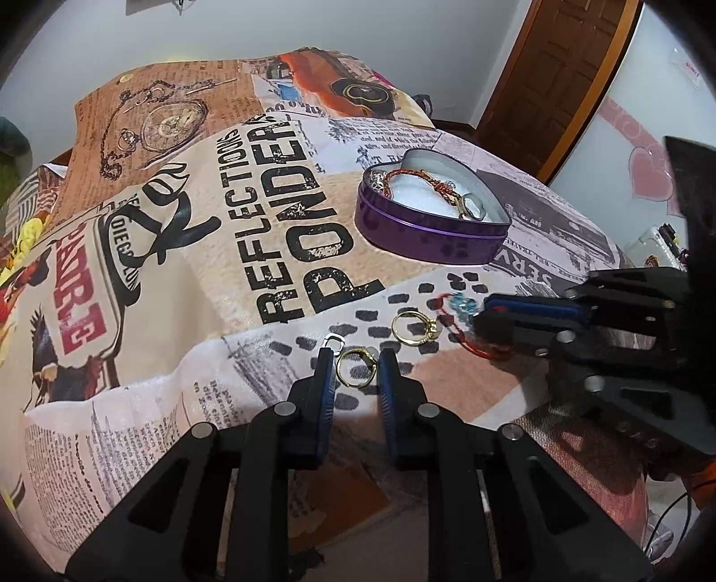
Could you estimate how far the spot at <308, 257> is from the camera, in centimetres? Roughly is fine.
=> 15 cm
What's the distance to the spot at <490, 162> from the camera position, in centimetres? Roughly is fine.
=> 26 cm
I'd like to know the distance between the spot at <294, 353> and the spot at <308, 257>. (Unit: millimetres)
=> 58 mm
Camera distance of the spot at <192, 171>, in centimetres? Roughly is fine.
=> 19 cm
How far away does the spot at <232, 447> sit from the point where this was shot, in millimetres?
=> 64 mm
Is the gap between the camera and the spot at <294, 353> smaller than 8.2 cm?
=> nope
